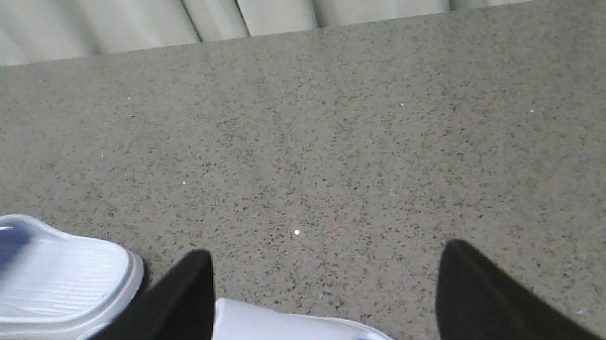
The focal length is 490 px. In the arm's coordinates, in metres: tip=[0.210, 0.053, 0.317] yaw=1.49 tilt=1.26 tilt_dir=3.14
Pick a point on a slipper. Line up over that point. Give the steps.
Slipper: at (66, 284)
Going straight down, the gripper lands: below the picture
Error right in the picture ≈ -0.247 m
Error up in the picture ≈ 0.166 m
Picture right, in the arm's axes = (cos(yaw), sin(yaw)) = (cos(1.49), sin(1.49)) = (0.081, 0.997)
Picture up, in the arm's axes = (-sin(yaw), cos(yaw)) = (-0.997, 0.081)
Move = error right × picture right + error up × picture up = -0.247 × (0.081, 0.997) + 0.166 × (-0.997, 0.081) = (-0.186, -0.233) m
Goal = tip + move = (0.210, 0.053) + (-0.186, -0.233) = (0.024, -0.180) m
Distance to move = √((-0.186)² + (-0.233)²) = 0.298 m
Lined up to begin with (within 0.02 m)? 0.298 ≥ 0.02, so no
